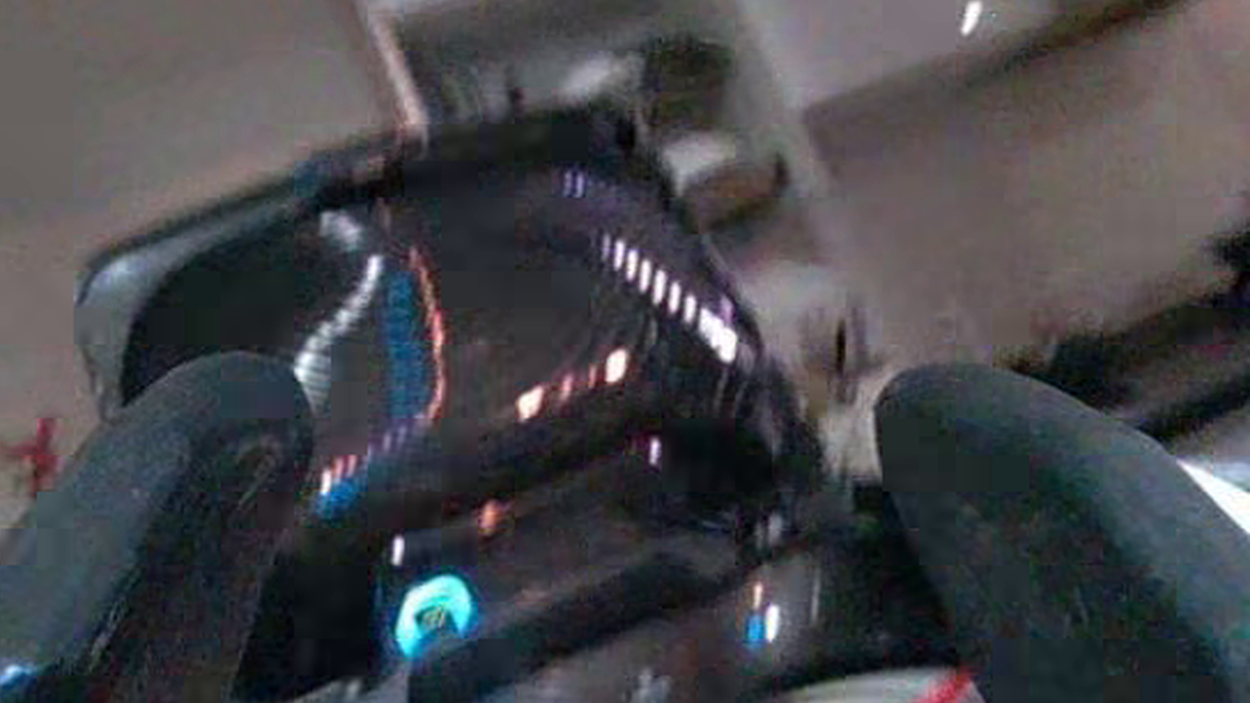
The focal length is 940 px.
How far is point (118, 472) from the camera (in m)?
0.070
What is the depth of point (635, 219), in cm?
75.2
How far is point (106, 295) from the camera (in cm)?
71.7
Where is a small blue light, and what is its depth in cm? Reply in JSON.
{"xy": [440, 600], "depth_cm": 63.7}
